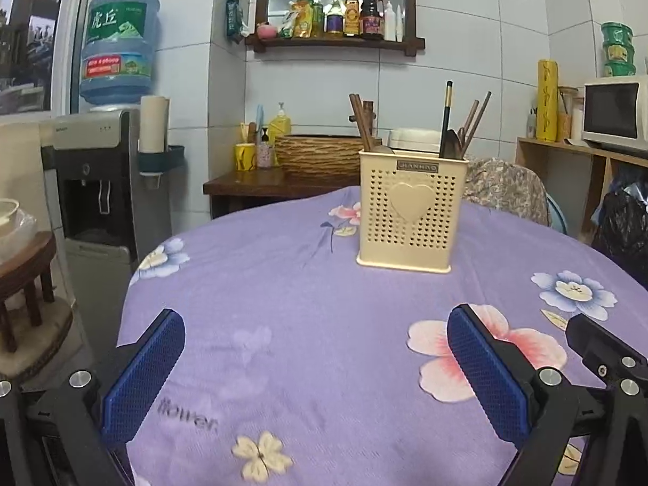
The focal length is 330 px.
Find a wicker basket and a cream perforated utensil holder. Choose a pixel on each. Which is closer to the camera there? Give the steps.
Wicker basket: at (302, 155), depth ≈ 102.7 cm
Cream perforated utensil holder: at (411, 193), depth ≈ 40.2 cm
Compare the depths: 40.2 < 102.7
Answer: cream perforated utensil holder
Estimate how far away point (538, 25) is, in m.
1.147
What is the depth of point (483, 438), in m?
0.167
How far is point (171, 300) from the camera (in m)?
0.338
